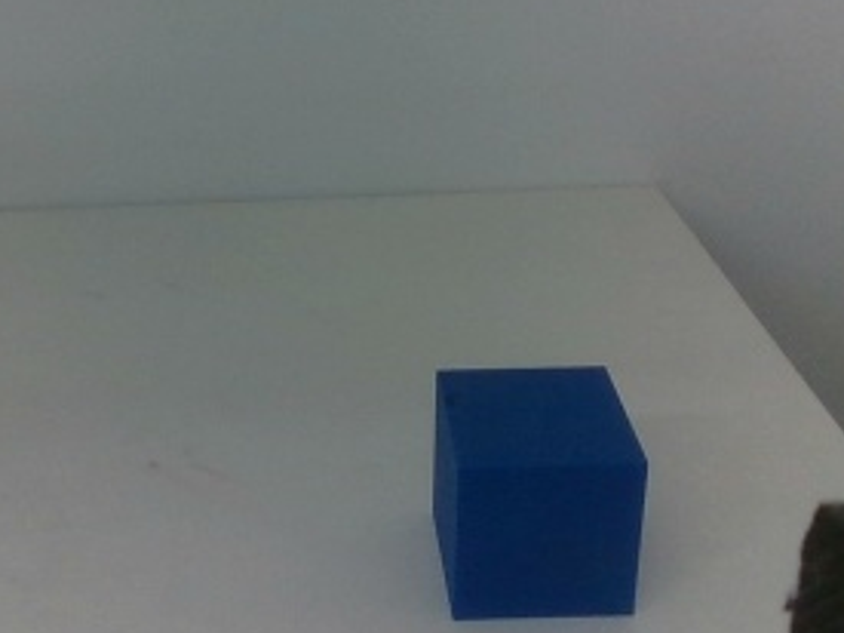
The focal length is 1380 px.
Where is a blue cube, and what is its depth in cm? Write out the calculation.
Position in the image: (541, 462)
Opposite edges: (536, 368), (543, 617)
Span in pixels = √((543 - 536)² + (617 - 368)²) = 249 px
True span ≈ 6.8 cm
Distance from the camera = focal length · true span / span in pixels = 1380 · 6.8 / 249 = 37.7 cm
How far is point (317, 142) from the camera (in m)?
0.655
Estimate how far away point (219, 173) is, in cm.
65.9
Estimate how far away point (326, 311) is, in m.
0.556
